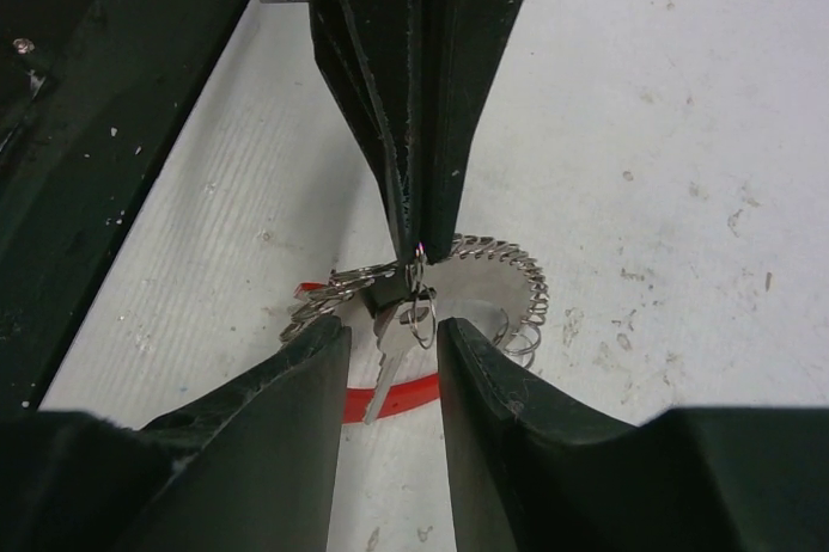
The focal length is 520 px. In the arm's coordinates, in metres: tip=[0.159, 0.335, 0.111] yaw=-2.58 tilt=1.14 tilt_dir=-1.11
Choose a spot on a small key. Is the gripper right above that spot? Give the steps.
Small key: pixel (396, 339)
Spot straight below the gripper: (379, 338)
Error right in the image ≈ 0.007 m
Error up in the image ≈ 0.000 m
Image right, in the arm's axes = (cos(yaw), sin(yaw)) = (cos(-2.58), sin(-2.58)) = (-0.846, -0.533)
Image up, in the arm's axes = (-sin(yaw), cos(yaw)) = (0.533, -0.846)
Move = error right × image right + error up × image up = 0.007 × (-0.846, -0.533) + 0.000 × (0.533, -0.846) = (-0.006, -0.004) m
Target = tip + move = (0.159, 0.335) + (-0.006, -0.004) = (0.153, 0.331) m
Length of the move = √((-0.006)² + (-0.004)²) = 0.007 m
Lined up (within 0.02 m)? 0.007 < 0.02, so yes
